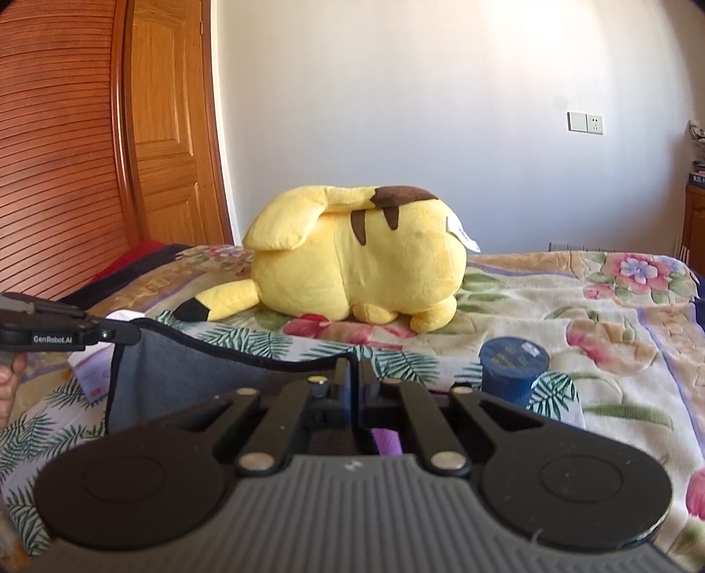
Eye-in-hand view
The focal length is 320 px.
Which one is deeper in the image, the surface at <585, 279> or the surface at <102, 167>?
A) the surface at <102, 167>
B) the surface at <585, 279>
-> A
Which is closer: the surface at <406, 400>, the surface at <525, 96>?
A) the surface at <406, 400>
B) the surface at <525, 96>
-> A
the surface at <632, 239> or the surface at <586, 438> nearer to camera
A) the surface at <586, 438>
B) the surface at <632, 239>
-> A
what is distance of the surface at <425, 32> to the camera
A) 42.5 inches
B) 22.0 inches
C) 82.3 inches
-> A
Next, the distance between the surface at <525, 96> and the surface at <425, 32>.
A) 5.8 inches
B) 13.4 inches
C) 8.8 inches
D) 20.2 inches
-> D
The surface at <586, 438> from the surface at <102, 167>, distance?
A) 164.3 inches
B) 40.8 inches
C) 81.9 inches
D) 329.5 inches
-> B
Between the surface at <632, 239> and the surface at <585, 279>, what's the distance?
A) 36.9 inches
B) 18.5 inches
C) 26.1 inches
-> A
